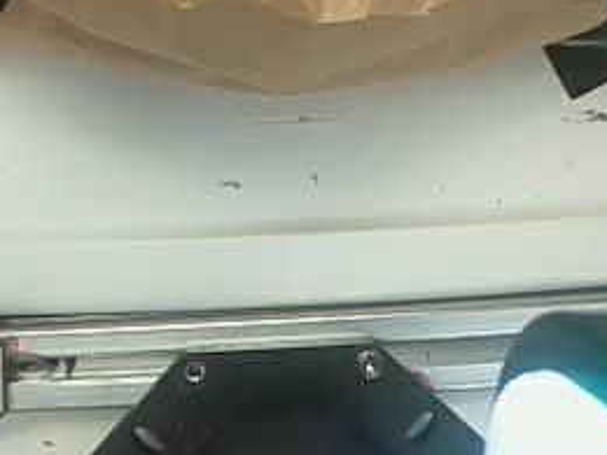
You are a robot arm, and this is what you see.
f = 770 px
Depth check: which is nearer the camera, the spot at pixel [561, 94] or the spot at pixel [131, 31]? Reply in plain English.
Going with the spot at pixel [131, 31].
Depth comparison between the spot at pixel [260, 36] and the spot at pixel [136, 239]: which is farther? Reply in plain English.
The spot at pixel [136, 239] is the more distant one.
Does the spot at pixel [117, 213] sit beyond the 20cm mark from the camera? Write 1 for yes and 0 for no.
1
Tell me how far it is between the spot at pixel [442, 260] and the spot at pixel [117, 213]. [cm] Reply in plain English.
approx 12.1cm
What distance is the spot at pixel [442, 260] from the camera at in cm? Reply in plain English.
The camera is 29.8cm from the spot at pixel [442, 260].
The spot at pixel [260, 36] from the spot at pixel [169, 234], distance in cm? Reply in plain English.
I get 13.2cm.
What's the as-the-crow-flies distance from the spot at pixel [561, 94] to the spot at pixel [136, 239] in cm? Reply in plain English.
Looks like 16.8cm.
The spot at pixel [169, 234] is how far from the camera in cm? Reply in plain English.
About 28.5cm.
